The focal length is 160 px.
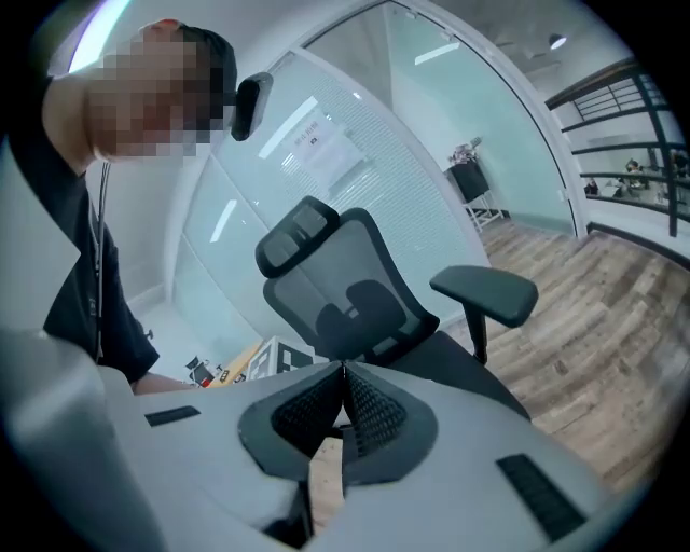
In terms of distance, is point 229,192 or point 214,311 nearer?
point 229,192

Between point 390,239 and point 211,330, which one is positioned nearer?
point 390,239

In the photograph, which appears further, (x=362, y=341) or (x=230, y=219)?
(x=230, y=219)

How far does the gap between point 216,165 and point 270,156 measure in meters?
0.64

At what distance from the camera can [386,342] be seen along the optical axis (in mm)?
594

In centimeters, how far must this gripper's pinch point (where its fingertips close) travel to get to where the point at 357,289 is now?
47.2

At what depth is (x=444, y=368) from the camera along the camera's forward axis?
0.42 m

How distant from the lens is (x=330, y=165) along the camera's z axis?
2.800ft

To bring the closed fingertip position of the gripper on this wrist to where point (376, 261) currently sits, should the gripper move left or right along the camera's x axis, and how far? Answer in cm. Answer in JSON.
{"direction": "right", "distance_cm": 11.3}

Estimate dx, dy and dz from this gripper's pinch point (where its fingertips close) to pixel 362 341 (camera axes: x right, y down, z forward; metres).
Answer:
(0.070, 0.167, 0.490)

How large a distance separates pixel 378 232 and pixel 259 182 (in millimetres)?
1049

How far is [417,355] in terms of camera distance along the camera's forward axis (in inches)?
21.58

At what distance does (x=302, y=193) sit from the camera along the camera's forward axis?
0.97 m

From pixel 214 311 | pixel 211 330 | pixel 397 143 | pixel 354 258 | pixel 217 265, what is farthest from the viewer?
pixel 211 330

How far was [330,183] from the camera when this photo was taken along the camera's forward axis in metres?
0.91

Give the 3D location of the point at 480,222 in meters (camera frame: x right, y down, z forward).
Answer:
(1.940, -0.884, 1.873)

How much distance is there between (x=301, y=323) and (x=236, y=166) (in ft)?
4.40

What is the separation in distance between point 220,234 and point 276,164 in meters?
0.89

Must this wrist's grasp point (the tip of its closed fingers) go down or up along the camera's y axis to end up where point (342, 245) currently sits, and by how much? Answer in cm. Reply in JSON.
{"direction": "up", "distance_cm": 19.1}

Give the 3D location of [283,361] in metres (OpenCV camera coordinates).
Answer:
(-0.066, 0.081, 0.153)

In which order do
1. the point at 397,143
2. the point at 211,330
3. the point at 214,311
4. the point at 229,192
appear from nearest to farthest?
the point at 397,143 → the point at 229,192 → the point at 214,311 → the point at 211,330

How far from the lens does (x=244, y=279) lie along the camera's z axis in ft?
4.71

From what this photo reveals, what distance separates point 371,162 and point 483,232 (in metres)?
1.95

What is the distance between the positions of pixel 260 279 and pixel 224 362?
2.52m

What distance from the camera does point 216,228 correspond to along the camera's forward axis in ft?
4.18

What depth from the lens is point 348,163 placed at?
0.83 metres

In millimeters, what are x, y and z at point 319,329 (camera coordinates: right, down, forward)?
(-103, 177, 607)
